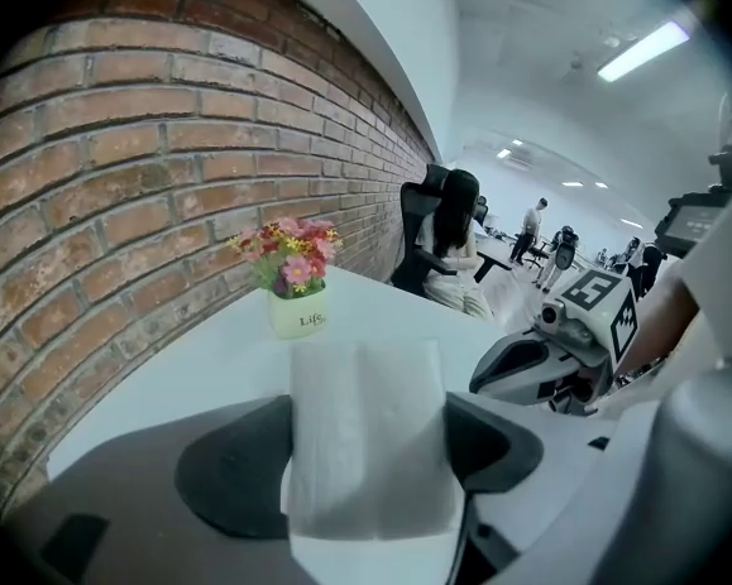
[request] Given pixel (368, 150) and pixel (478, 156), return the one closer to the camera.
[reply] Pixel (368, 150)
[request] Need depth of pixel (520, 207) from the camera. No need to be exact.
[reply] 364 centimeters
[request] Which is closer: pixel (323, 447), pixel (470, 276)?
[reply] Pixel (323, 447)
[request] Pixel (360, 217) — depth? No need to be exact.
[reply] 90 centimeters
